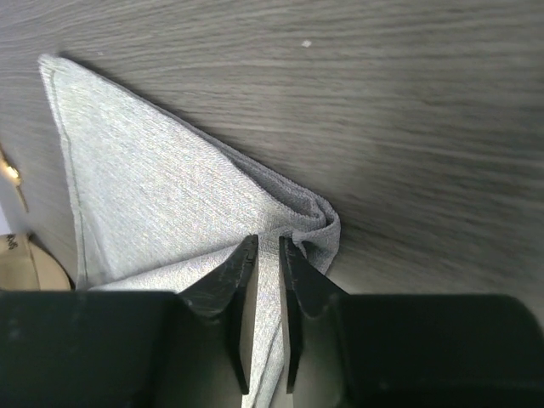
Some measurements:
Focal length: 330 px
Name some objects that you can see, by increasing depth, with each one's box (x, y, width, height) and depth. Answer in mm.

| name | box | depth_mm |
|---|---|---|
| gray cloth | [40, 55, 300, 352] | 216 |
| gold metal object | [0, 146, 29, 66] | 450 |
| beige object | [0, 235, 71, 56] | 474 |

